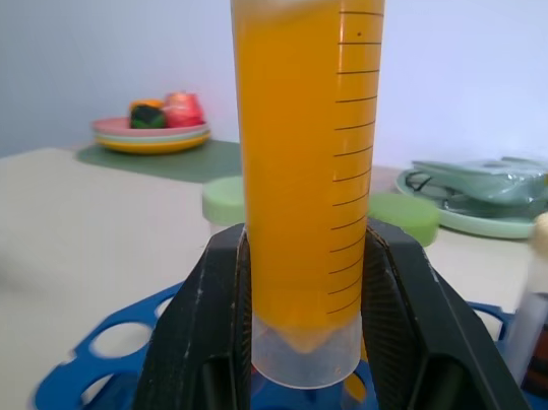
Relative to the camera, the spot at pixel x=312, y=331 sits at a depth of 3.4 in.
Relative to the camera, the tube seen at x=303, y=158 sits at a depth of 2.9 in.
Relative to the camera, the spot at pixel x=304, y=318 sits at a depth of 3.4 in.
